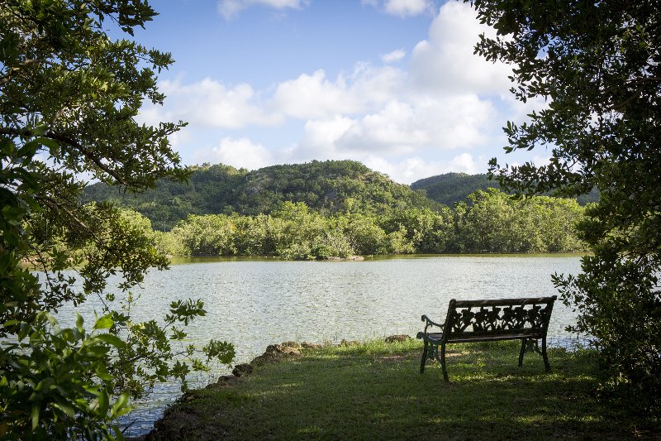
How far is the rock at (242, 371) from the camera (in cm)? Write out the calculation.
Edge pixels: (231, 372), (252, 367)
Actual span ≈ 38.7 cm
Span in the image = √((252 - 231)² + (372 - 367)²) = 22 px
Focal length ≈ 480 px
Distance = focal length · actual span / span in the image = 480 · 38.7 / 22 = 844.4 cm
